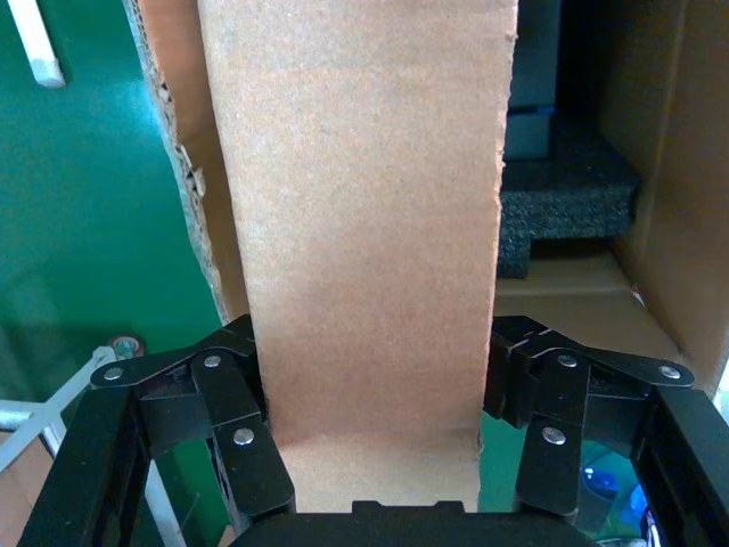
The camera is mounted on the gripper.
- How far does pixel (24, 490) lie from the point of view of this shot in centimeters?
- Roughly 110 cm
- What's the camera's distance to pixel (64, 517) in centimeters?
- Roughly 8 cm
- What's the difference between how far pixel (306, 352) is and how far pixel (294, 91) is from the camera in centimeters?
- Roughly 2 cm
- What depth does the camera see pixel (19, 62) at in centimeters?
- Roughly 127 cm
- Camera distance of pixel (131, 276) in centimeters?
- Roughly 159 cm
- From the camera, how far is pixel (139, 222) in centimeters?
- Roughly 147 cm
